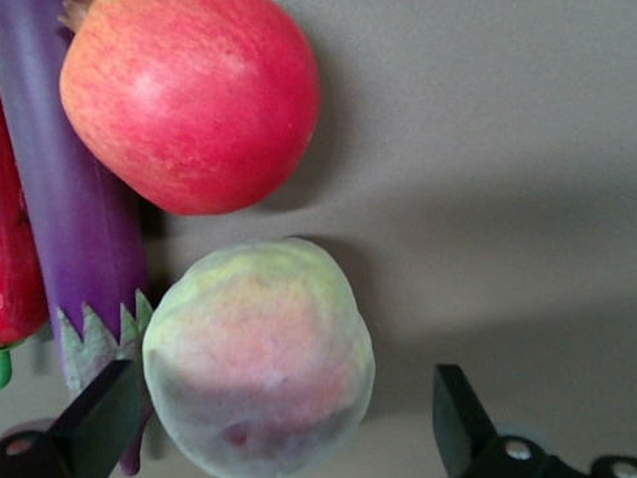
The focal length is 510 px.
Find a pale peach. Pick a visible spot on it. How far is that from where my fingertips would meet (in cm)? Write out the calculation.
Where the fingertips would meet: pixel (289, 374), depth ≈ 16.4 cm
Pale peach: pixel (261, 376), depth ≈ 14.1 cm
Ahead = object depth − fingertip depth = 14.1 − 16.4 = -2.3 cm
Right of the fingertips ≈ -0.6 cm
Down from the fingertips ≈ -0.8 cm
Total distance = √(ahead² + right² + down²) = √((-2.3)² + (-0.6)² + (-0.8)²) = 2.5 cm
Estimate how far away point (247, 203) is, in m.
0.155
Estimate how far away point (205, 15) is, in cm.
13.0
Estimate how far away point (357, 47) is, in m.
0.193
